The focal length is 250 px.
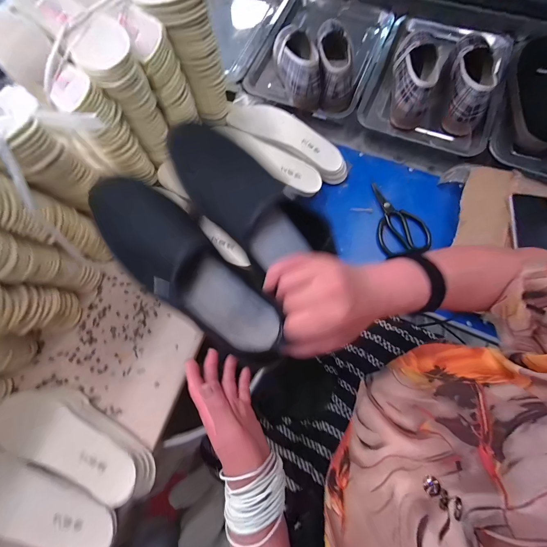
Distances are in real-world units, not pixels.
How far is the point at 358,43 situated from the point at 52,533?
3.605 feet

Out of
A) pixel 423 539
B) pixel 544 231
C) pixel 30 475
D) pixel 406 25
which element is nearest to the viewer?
pixel 423 539

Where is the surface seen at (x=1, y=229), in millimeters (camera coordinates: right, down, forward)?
(-324, -52, 295)

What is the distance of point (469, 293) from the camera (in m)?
0.293

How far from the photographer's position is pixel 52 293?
0.377m

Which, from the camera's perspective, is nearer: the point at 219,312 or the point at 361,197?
the point at 219,312

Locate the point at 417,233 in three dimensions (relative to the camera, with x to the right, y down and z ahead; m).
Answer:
(0.294, -0.081, 0.508)

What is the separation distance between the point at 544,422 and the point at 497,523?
6.6cm

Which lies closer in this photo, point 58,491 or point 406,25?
point 58,491

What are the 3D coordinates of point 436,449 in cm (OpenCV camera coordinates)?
(13.1, 14.2, 19.9)

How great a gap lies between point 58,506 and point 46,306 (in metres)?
0.285

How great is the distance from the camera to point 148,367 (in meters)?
0.427

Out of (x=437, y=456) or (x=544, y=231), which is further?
(x=544, y=231)

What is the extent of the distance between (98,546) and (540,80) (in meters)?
1.157

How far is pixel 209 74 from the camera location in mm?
448

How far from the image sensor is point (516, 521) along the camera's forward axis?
138 millimetres

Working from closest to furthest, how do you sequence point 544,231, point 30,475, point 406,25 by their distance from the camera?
point 30,475
point 544,231
point 406,25

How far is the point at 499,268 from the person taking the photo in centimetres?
27.1

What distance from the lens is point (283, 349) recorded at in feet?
0.719

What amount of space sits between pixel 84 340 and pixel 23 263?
0.174m

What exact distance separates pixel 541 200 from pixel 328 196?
1.271 ft

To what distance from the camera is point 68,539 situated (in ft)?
1.106

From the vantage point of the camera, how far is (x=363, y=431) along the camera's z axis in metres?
0.262
